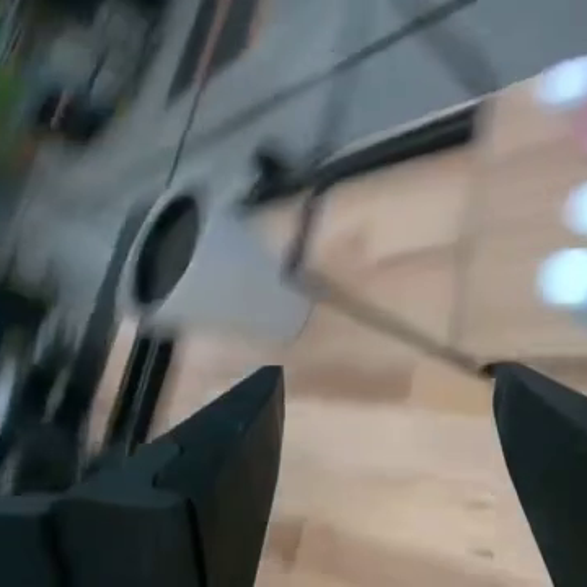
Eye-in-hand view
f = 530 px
Lateral shift needed to align the end effector with the round white cap at (579, 274) (centimeters)? -> From here, 9.2 centimeters to the right.
How much more forward travel do the fingers need to be level with the round white cap at (579, 274) (centimeters)? -> 12.3 centimeters from the fingertips.
